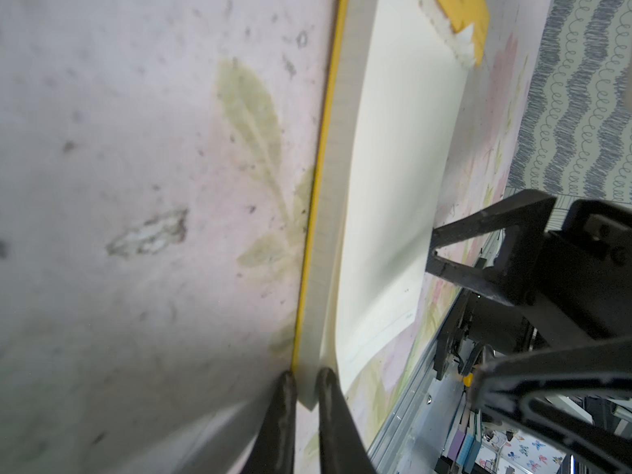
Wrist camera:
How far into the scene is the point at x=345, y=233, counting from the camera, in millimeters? ~87 mm
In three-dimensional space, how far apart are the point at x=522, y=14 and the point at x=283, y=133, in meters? ~0.330 m
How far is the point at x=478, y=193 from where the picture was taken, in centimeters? ~30.6 cm
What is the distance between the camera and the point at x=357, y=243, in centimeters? ~9.5 cm
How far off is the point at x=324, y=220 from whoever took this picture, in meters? ~0.083 m
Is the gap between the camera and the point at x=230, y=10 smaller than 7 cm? yes
